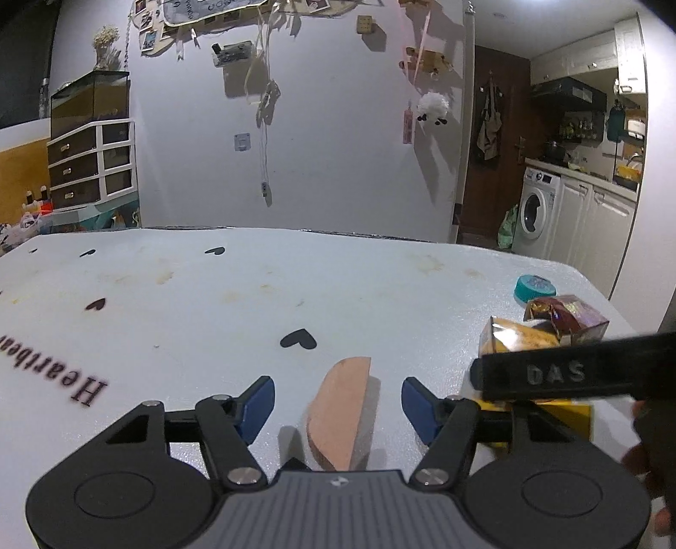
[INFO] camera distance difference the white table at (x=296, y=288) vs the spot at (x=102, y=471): 26.9 cm
